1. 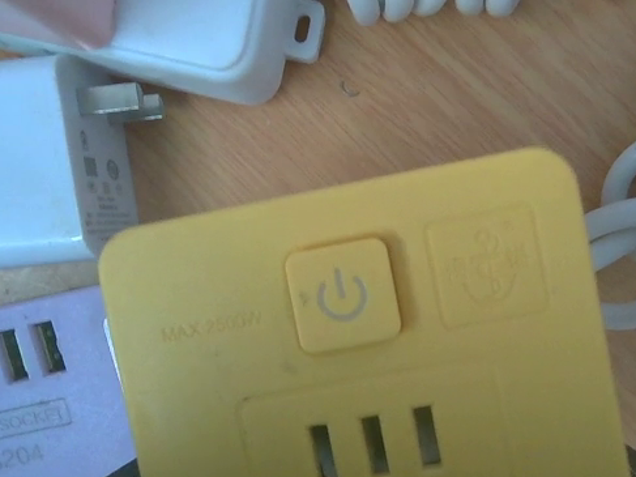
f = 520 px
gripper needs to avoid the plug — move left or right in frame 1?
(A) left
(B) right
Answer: B
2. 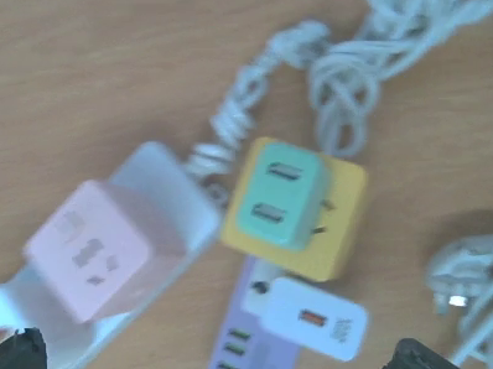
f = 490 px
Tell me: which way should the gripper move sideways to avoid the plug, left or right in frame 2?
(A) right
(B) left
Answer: A
